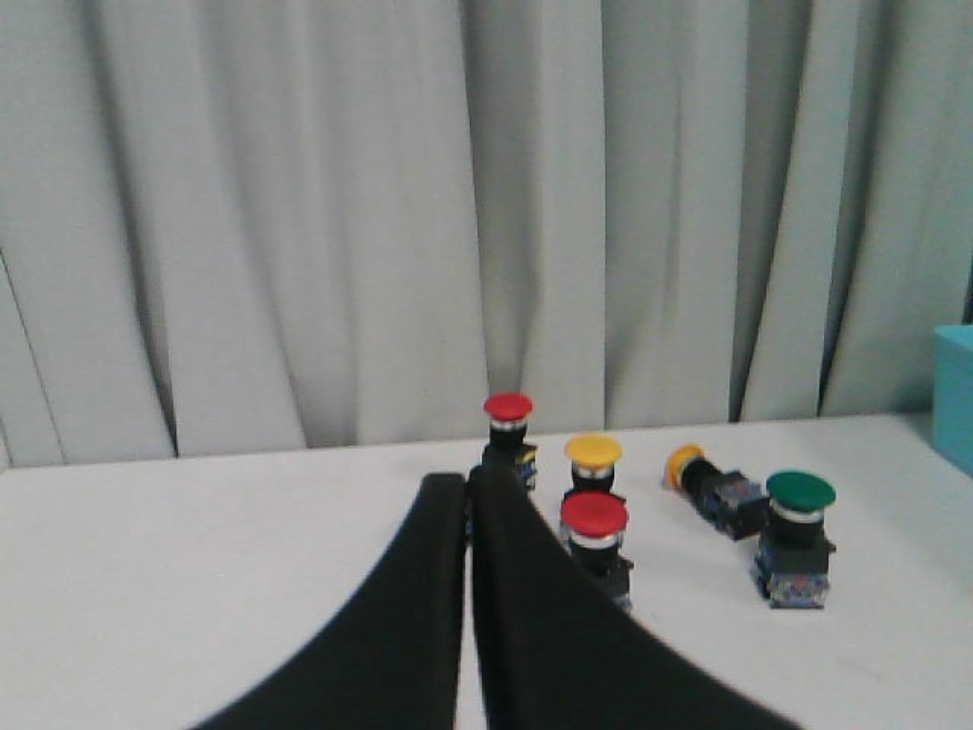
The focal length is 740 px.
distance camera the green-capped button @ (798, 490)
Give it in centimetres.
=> approx. 43 centimetres
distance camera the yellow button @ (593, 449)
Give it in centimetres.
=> approx. 49 centimetres
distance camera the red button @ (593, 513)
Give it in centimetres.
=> approx. 42 centimetres
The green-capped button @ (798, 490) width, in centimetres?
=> approx. 4 centimetres
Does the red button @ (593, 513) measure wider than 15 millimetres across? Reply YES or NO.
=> YES
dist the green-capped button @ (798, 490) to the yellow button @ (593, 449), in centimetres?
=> approx. 12 centimetres
